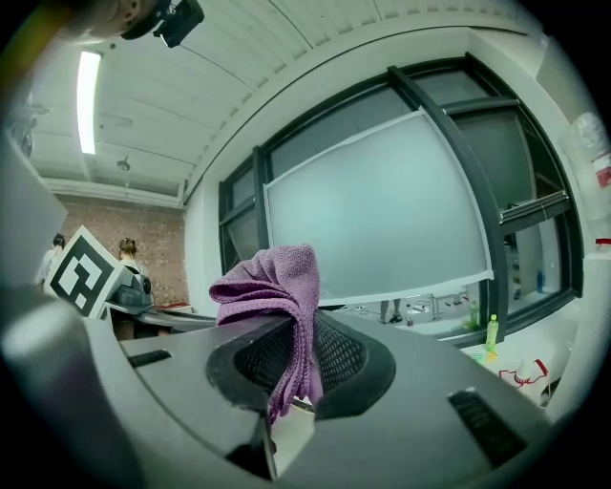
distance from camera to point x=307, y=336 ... 98 mm
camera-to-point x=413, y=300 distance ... 839 mm
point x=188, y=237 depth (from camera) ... 2070 mm
